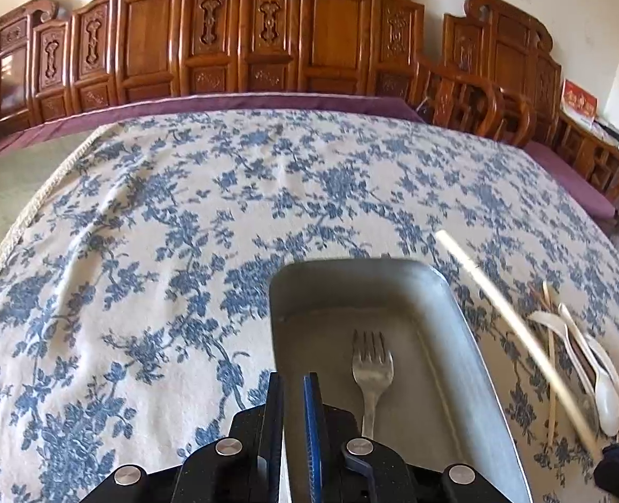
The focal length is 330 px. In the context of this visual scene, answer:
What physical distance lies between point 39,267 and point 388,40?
131.9 centimetres

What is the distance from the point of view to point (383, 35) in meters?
1.07

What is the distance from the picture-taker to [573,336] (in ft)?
0.84

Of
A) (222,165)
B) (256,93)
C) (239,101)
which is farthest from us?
(256,93)

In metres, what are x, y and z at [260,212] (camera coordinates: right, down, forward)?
(-0.051, -0.041, 0.339)

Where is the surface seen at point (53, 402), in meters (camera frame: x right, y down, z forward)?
(-0.182, 0.099, 0.160)

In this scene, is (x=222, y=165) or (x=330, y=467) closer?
(x=330, y=467)

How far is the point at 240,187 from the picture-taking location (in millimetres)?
376

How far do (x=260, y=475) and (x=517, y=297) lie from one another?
12.52 inches

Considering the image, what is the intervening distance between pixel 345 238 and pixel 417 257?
7.4 cm

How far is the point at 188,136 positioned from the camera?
1.605 feet

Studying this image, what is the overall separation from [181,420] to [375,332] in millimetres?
151

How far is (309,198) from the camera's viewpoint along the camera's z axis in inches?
14.47

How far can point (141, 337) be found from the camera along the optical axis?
0.21 metres

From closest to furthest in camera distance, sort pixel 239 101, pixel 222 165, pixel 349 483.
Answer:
pixel 349 483 < pixel 222 165 < pixel 239 101

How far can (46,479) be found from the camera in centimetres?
11.9

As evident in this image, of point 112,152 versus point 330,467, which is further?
point 112,152

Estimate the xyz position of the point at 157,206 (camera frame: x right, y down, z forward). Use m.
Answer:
(-0.168, -0.055, 0.337)

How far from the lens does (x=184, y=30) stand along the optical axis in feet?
3.19

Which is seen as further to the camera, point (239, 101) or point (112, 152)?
point (239, 101)

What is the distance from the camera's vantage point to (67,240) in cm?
28.8

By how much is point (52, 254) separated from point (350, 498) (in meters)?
0.36

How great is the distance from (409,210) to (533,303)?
0.18 m
